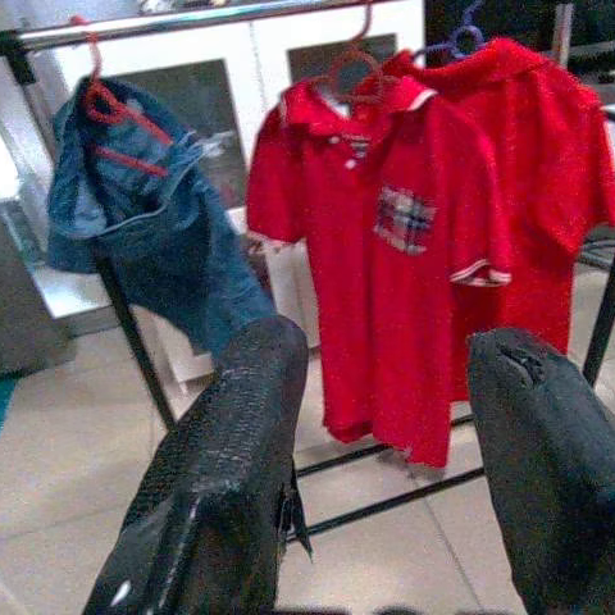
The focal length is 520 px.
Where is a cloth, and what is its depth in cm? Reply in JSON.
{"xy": [388, 191], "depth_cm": 71.2}
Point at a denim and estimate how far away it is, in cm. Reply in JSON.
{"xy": [167, 236], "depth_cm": 58.1}
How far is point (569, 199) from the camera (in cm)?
69.8
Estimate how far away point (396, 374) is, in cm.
85.1
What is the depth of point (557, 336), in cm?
83.8
